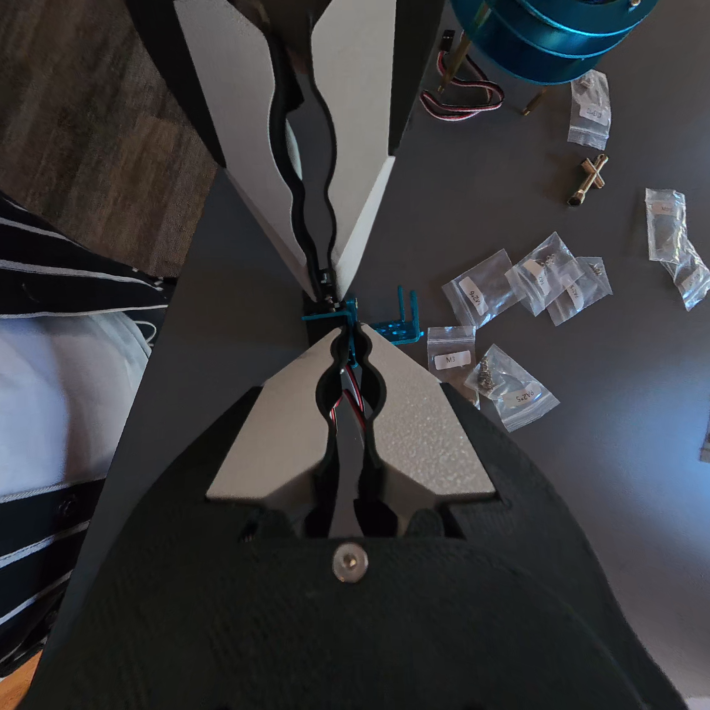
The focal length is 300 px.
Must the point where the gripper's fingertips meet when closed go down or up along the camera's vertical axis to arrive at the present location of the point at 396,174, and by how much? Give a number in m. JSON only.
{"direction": "up", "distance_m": 0.115}

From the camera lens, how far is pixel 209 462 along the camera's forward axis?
72 mm

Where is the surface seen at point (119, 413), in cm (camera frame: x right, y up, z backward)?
(-18.7, -4.7, -23.7)

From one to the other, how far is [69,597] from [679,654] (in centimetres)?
47.1

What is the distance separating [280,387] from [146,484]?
0.152 m

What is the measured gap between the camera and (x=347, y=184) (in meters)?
0.109

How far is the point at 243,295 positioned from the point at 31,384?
0.138m

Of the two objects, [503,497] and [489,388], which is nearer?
[503,497]

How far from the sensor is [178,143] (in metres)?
1.144

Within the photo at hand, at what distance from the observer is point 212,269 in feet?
0.620

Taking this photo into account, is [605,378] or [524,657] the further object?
[605,378]

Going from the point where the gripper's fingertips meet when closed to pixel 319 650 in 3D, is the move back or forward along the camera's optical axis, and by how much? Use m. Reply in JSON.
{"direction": "back", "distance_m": 0.112}

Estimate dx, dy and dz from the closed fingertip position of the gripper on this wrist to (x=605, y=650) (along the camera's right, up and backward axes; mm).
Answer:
(37, -55, 111)

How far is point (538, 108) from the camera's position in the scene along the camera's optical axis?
0.231 m

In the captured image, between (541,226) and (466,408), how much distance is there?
0.219 m

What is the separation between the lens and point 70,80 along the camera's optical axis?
107.9cm

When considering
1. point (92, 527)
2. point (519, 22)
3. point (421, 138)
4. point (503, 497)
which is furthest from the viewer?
point (421, 138)

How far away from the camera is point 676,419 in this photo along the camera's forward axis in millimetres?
259

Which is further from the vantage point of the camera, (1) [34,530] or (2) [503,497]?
(1) [34,530]

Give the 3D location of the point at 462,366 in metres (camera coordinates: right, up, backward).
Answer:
(0.080, -0.009, -0.221)

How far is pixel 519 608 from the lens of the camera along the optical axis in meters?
0.045

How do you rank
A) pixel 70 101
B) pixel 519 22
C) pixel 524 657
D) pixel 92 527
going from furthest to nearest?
pixel 70 101 → pixel 92 527 → pixel 519 22 → pixel 524 657

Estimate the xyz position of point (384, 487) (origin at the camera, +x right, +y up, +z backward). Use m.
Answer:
(0.007, -0.032, -0.071)

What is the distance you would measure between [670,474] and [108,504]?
0.429m

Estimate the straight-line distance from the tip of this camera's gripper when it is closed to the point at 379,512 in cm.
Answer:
13.7

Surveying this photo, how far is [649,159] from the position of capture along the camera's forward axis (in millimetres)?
252

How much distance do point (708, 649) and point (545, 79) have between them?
479 mm
